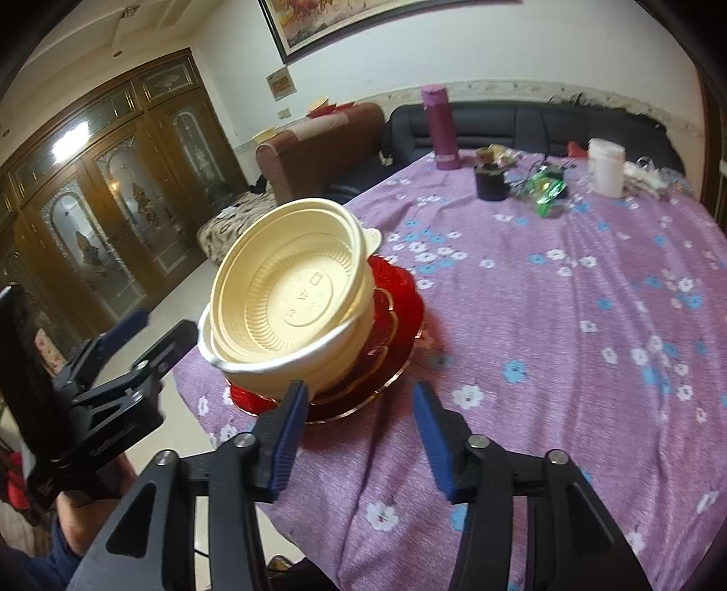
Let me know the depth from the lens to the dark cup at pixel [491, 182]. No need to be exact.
The camera is 0.4 metres from the dark cup at pixel [491, 182].
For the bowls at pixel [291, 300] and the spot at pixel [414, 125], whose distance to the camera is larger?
The spot at pixel [414, 125] sits farther back.
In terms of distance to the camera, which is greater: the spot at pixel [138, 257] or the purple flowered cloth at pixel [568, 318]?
The spot at pixel [138, 257] is farther.
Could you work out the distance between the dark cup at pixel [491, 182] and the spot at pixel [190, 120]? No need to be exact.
roughly 3.4 metres
